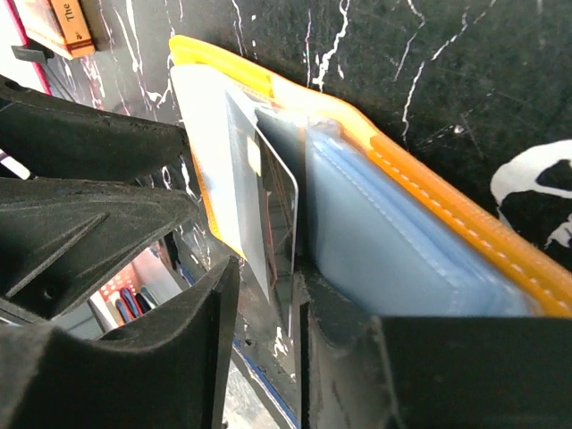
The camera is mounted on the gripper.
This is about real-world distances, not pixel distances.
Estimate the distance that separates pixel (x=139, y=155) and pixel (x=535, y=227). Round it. 17 centimeters.
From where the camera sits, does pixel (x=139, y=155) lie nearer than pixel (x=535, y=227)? No.
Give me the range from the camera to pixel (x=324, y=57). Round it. 10 centimeters.
